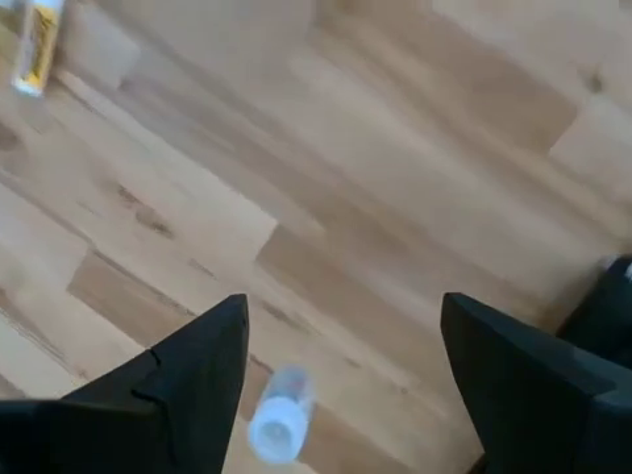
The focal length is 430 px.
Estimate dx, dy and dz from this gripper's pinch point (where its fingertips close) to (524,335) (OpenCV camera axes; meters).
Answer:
(0.030, 0.000, -0.028)

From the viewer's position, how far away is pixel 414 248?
0.28 meters

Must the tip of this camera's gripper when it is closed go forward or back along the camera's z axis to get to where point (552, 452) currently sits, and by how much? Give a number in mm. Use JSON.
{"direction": "back", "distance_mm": 43}

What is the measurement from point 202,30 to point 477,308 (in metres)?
0.26

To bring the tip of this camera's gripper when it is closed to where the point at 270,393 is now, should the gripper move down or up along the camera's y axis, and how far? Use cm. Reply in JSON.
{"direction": "down", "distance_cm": 8.7}

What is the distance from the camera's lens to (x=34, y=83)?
0.28 metres

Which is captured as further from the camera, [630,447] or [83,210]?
[83,210]

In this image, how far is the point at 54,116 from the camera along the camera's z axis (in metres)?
0.29

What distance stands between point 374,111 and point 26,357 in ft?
1.02

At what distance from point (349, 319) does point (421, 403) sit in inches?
3.02

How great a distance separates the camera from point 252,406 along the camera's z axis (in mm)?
303

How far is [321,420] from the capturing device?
0.30m

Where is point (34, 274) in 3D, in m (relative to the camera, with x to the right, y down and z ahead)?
(-0.206, 0.028, 0.307)

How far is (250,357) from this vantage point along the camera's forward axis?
11.76 inches

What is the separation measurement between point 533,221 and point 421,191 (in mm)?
73

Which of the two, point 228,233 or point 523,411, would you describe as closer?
point 523,411

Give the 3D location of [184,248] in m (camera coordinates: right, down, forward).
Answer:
(-0.091, 0.008, 0.294)

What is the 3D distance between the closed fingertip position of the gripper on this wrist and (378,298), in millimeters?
181

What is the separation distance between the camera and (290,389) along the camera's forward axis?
299 millimetres

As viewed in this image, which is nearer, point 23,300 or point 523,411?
point 523,411

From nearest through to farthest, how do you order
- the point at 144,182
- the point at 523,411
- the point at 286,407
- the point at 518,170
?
the point at 523,411
the point at 286,407
the point at 518,170
the point at 144,182

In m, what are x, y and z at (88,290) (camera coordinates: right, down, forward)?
(-0.164, 0.039, 0.305)

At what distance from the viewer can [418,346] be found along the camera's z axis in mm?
287

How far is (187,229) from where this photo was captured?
0.29 metres

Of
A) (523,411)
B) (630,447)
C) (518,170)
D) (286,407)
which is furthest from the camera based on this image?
(518,170)

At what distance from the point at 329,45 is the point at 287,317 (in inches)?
7.14

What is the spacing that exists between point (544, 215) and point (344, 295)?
0.452 feet
